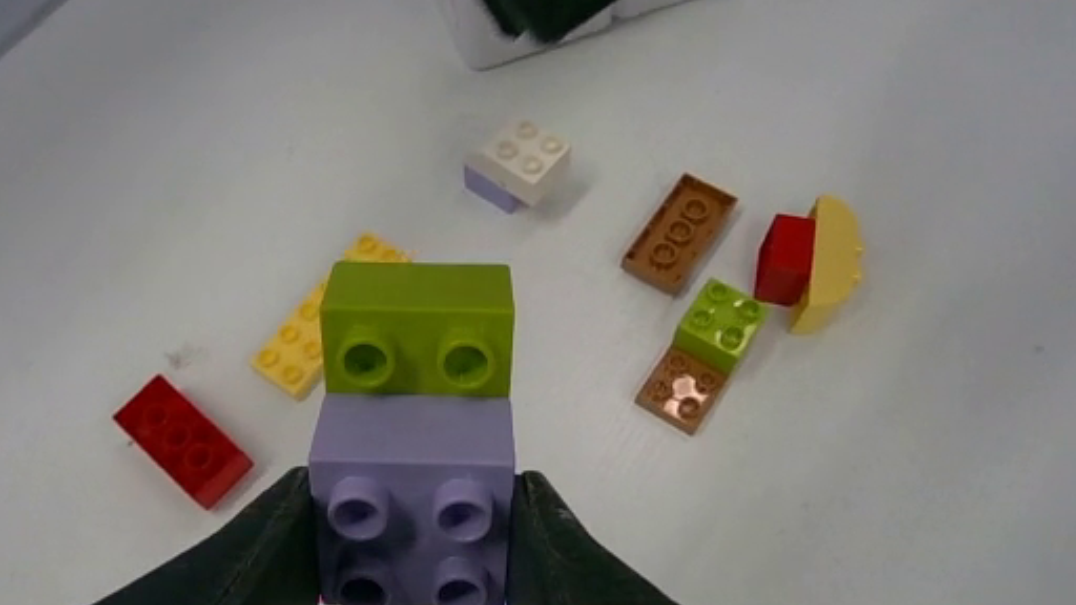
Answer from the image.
<question>is the lime green brick at [410, 330] too wide for a gripper opening of 1.3 centimetres? Answer yes or no.</question>
<answer>Yes.</answer>
<question>From the small lavender studded plastic brick at [410, 469], which vertical direction in the image leads to the lime green brick at [410, 330]? Say up or down.</question>
<answer>Up.</answer>
